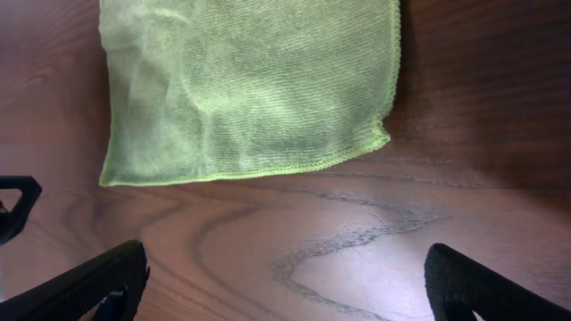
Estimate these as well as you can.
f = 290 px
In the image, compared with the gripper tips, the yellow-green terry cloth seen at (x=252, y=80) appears higher.
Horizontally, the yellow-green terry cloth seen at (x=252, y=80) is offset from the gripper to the left.
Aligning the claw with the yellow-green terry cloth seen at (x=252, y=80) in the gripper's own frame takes 2.0 cm to the left and 4.0 cm up.
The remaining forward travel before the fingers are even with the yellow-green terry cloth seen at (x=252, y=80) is 11.7 cm.
